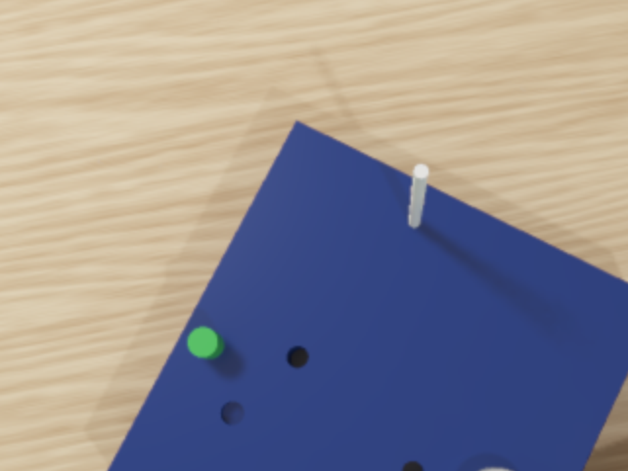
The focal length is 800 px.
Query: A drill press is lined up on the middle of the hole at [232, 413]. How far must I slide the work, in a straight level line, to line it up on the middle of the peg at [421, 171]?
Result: around 94 millimeters
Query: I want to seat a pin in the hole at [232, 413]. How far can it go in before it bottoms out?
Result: around 4 millimeters
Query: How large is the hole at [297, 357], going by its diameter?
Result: around 8 millimeters
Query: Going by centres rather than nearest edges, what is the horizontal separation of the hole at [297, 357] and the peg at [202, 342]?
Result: around 32 millimeters
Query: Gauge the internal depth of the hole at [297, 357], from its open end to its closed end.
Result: around 14 millimeters
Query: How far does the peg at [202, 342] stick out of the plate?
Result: around 11 millimeters
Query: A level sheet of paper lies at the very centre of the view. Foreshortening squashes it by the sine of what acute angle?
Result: around 76 deg
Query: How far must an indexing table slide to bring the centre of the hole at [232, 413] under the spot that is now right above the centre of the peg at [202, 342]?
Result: around 26 millimeters
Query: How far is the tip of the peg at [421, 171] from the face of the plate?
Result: around 61 millimeters
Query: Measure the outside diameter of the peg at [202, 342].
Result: around 10 millimeters
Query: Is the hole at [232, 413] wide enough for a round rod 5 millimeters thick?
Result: yes
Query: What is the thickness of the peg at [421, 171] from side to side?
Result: around 4 millimeters
